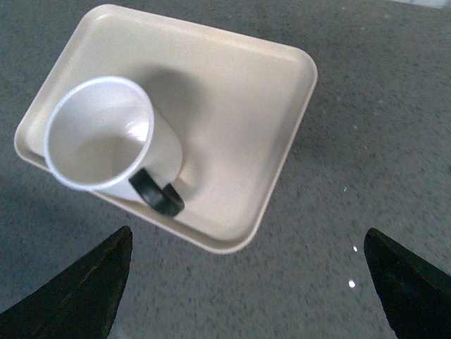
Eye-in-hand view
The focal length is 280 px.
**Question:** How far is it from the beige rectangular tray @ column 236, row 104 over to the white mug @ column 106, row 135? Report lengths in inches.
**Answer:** 5.0 inches

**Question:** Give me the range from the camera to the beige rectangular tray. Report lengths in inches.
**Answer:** 11.1 inches

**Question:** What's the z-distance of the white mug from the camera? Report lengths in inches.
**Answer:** 10.0 inches

